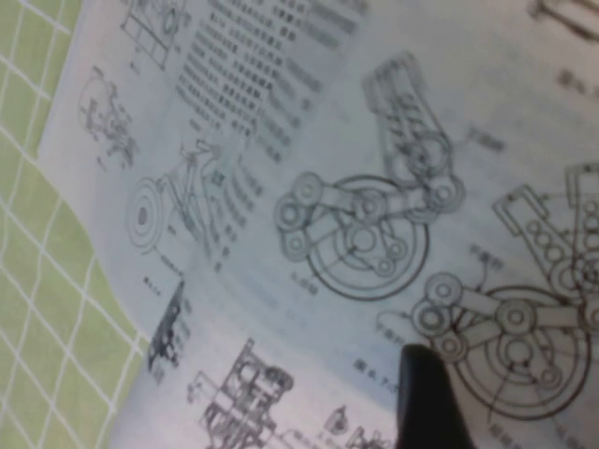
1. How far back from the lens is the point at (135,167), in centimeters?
I'd estimate 25.1 cm.
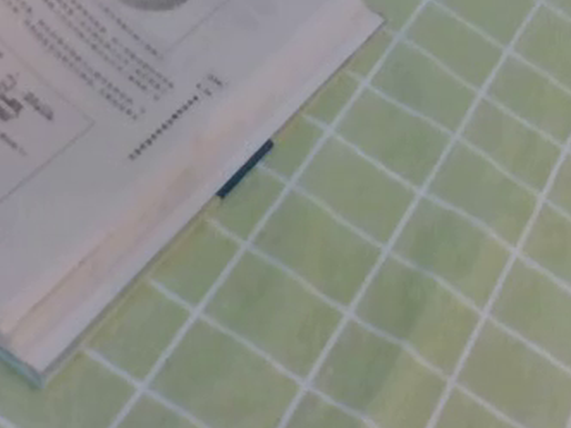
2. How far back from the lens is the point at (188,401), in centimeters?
I'd estimate 36.1 cm.
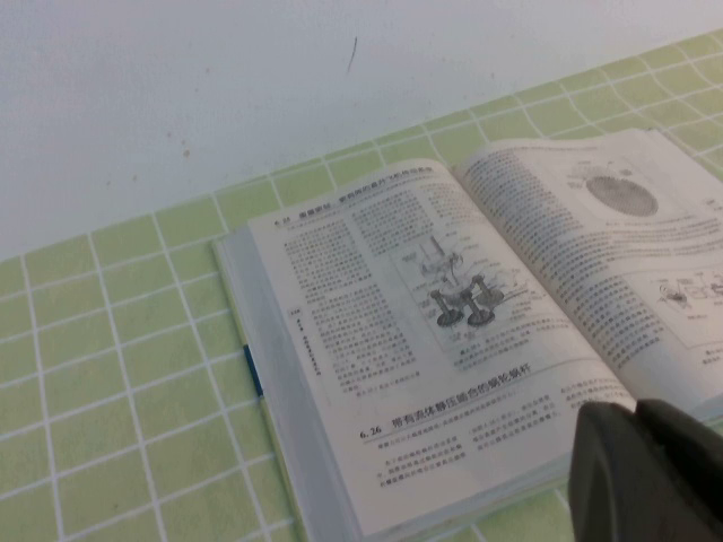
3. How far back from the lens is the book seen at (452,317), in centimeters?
I'd estimate 41.9 cm.
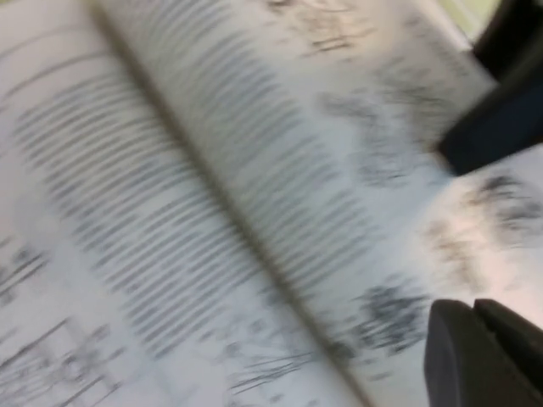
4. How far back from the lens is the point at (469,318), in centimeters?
I'd estimate 10.0 cm.
